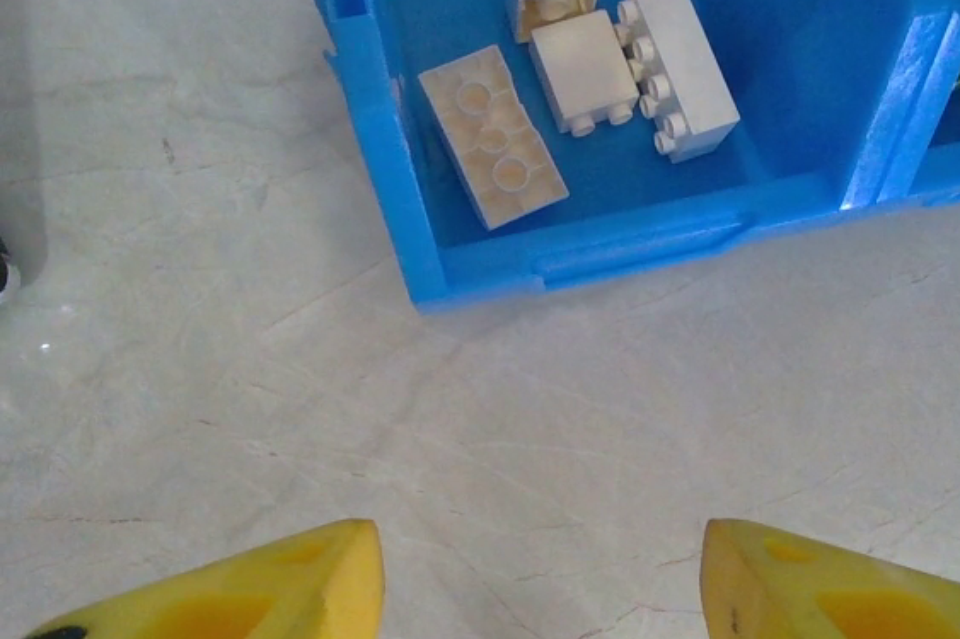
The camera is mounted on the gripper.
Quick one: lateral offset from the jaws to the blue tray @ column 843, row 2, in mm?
About 89 millimeters to the right, I think.
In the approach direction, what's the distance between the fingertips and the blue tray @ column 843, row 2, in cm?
Close to 14.3 centimeters.
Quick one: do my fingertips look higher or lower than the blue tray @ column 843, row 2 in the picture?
In the picture, the fingertips appear lower than the blue tray @ column 843, row 2.
